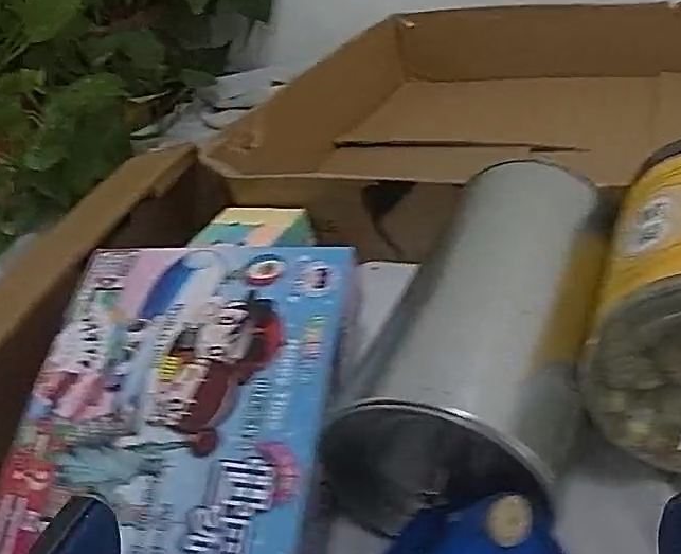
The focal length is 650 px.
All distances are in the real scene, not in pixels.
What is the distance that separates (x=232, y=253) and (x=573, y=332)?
0.155 meters

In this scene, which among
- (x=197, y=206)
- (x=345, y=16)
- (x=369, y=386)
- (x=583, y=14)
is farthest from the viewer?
(x=345, y=16)

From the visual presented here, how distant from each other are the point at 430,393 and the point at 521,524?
5.2 cm

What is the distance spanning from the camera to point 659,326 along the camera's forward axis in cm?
19.8

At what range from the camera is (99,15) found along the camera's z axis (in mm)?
691

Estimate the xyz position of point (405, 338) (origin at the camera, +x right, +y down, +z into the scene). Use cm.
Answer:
(2.3, 2.2, 23.5)

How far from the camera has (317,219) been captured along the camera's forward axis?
1.250 feet

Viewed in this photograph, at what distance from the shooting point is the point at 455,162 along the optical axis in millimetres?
498

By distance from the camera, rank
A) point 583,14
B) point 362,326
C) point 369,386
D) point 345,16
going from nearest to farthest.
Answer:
1. point 369,386
2. point 362,326
3. point 583,14
4. point 345,16

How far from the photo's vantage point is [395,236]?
36.0 centimetres

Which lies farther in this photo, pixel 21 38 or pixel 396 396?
pixel 21 38

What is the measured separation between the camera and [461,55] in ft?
2.102

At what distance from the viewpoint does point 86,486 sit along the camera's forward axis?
23.8 centimetres

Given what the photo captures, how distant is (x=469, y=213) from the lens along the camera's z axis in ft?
0.944

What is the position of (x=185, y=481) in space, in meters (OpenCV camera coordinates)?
(-0.058, 0.075, 0.231)

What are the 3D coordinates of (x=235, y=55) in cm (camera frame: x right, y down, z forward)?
(-15.8, -32.8, 92.6)

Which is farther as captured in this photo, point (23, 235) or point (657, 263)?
point (23, 235)

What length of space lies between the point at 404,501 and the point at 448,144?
0.361 meters

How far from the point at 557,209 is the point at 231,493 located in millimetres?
180

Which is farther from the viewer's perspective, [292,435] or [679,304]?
[292,435]

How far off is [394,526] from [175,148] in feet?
1.023

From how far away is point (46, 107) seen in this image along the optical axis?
58.9 centimetres

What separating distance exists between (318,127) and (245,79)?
0.333m
